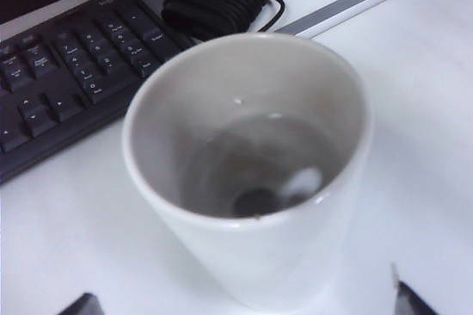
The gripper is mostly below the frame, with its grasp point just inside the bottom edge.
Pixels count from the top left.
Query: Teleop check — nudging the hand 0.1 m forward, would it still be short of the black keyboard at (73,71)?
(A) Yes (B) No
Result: (A)
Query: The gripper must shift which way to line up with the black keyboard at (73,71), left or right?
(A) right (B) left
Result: (B)
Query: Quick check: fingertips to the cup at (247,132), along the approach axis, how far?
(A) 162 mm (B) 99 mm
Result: (B)
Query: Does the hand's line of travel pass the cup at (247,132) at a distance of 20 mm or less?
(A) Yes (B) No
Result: (A)
